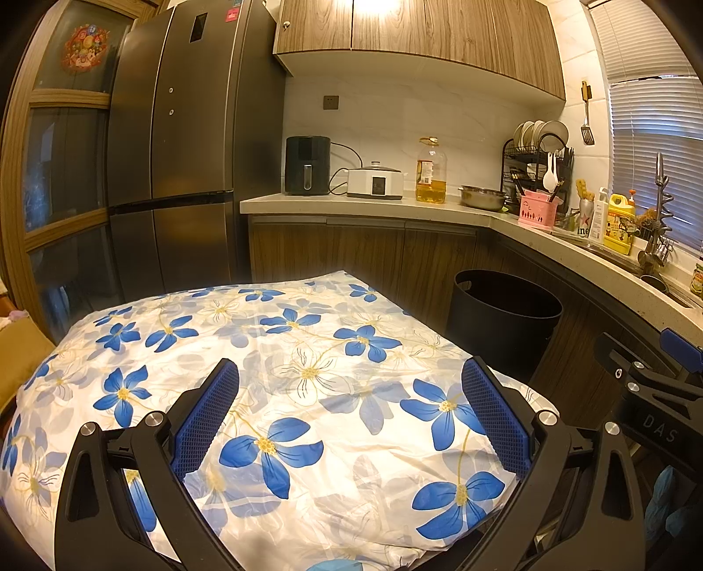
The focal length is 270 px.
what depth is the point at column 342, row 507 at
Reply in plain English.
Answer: The point at column 342, row 507 lies at roughly 7.0in from the camera.
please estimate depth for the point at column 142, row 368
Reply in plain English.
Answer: The depth of the point at column 142, row 368 is 11.1in.
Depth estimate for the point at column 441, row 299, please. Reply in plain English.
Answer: The distance from the camera to the point at column 441, row 299 is 43.4in.
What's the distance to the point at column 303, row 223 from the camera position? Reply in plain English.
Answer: The z-distance from the camera to the point at column 303, row 223 is 39.7in.
